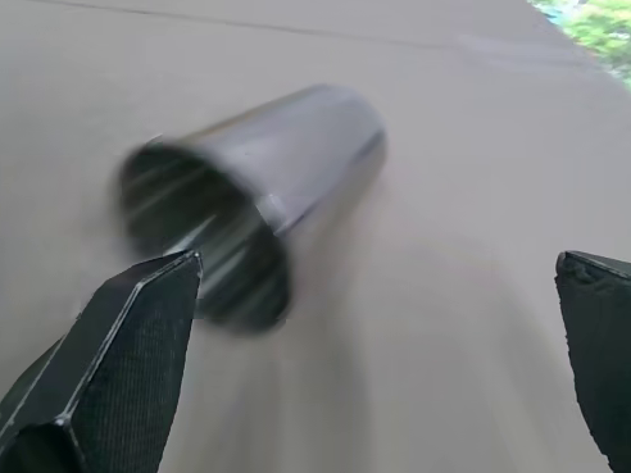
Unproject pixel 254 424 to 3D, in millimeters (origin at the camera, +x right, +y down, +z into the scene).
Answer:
(-16, 49, 133)

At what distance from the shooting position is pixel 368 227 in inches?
7.65

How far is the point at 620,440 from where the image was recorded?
0.077 meters

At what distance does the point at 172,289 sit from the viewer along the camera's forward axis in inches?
3.40

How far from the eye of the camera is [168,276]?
0.085 meters

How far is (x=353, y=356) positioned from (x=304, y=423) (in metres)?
0.025

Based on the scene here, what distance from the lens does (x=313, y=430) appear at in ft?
0.443

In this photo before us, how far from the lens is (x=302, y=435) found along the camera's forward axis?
13.3 cm

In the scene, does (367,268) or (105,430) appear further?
(367,268)

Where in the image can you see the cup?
(255, 198)

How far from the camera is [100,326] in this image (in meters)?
0.068

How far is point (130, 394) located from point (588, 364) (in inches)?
2.97

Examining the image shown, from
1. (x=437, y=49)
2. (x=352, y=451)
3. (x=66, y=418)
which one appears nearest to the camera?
(x=66, y=418)

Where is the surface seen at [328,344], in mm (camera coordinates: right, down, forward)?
(4, 32, 154)

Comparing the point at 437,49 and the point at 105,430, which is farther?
the point at 437,49

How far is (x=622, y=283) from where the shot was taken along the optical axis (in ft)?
0.255

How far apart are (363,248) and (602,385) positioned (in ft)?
0.356
